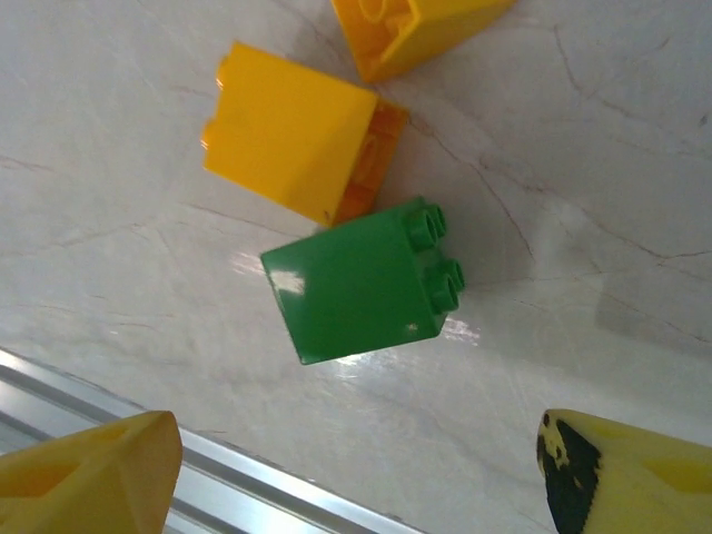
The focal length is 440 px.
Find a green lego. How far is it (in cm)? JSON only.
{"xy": [362, 284], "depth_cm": 10.3}
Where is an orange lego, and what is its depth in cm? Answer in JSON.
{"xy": [295, 134], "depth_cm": 10.0}
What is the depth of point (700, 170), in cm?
10.2
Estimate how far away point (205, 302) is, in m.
0.162
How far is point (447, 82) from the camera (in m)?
0.116
